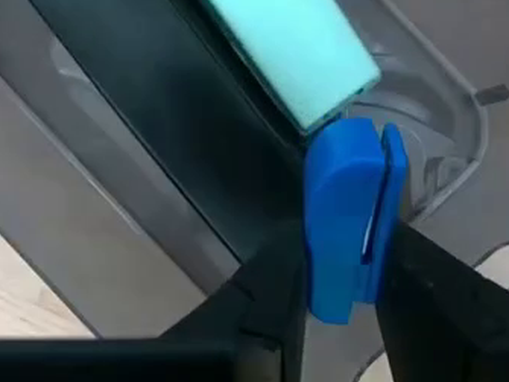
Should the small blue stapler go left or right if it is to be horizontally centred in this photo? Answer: left
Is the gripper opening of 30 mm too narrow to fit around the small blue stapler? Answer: no
